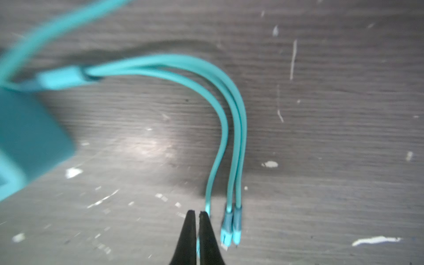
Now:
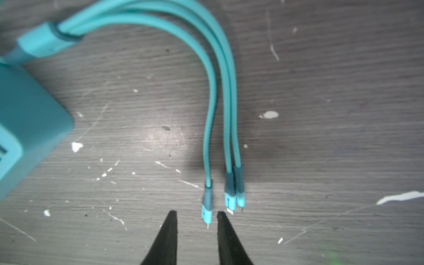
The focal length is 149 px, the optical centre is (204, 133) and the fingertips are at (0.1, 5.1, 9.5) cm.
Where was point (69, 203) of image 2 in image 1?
[49, 228]
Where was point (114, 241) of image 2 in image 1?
out of view
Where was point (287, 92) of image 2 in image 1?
[287, 147]
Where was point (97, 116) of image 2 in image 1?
[103, 147]
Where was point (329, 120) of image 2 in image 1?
[319, 174]
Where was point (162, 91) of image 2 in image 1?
[175, 133]
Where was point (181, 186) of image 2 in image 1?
[178, 219]
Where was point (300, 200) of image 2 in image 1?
[288, 239]
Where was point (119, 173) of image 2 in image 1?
[115, 202]
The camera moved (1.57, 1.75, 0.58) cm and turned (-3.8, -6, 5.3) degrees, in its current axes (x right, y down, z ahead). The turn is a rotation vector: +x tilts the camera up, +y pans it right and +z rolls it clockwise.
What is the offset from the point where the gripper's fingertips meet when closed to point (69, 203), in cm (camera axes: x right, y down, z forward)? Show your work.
Match in image 1: (49, 228)
Lens distortion: small
Corrected for the turn = (49, 228) rotated by (3.8, 6, -5.3) degrees = (91, 218)
Shift in x = 91 - 69 = 22 px
Pixels from centre = 91 - 204 = -113 px
Depth = (focal length * move right - pixels from centre * move ahead) / shift = (149 * 1.57 - (-113) * 0.58) / 22 = (233.93 - (-65.54)) / 22 = 299.47 / 22 = 13.6 cm
Right of the camera ~ -12.4 cm
Down from the camera ~ 5.9 cm
Offset = (right, down, depth) - fingertips = (-12.4, 5.9, 13.6) - (0.1, 5.1, 9.5) = (-12.5, 0.8, 4.1) cm
Would the fingertips close on that exact spot? no
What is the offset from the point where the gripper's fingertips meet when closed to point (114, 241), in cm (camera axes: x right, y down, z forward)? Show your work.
Match in image 1: out of view, so can't triangulate
Estimated depth ~ 16.2 cm
Right of the camera ~ -9.8 cm
Down from the camera ~ 10.9 cm
Offset = (right, down, depth) - fingertips = (-9.8, 10.9, 16.2) - (0.1, 5.1, 9.5) = (-9.9, 5.8, 6.7) cm
Would the fingertips close on that exact spot? no
